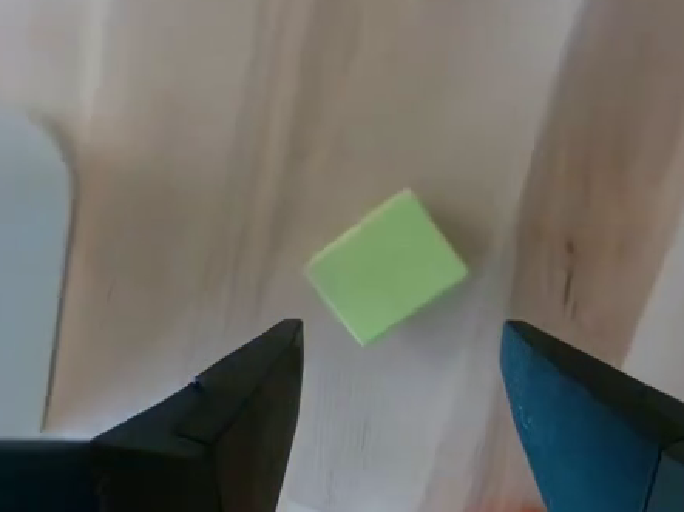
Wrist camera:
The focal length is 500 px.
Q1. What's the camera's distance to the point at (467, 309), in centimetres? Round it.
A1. 15 cm

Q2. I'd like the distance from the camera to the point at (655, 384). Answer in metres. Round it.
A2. 0.14 m

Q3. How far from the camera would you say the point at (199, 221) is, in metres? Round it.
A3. 0.16 m

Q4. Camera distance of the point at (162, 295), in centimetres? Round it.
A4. 17 cm

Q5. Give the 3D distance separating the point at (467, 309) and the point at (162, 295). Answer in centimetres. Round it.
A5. 10 cm

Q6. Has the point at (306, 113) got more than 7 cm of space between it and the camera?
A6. yep

